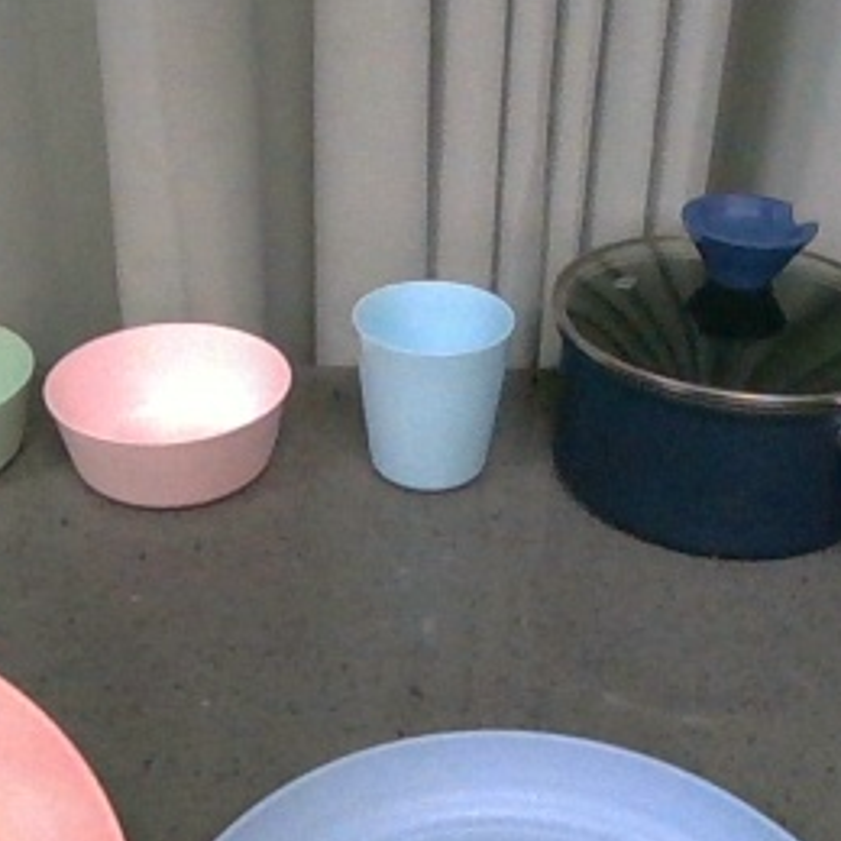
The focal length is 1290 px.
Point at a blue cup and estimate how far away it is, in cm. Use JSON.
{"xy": [451, 393], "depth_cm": 58.9}
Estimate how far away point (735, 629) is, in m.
0.537
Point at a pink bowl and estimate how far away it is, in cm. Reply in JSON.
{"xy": [163, 409], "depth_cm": 66.7}
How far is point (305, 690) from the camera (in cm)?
50.1
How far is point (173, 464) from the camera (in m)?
0.587
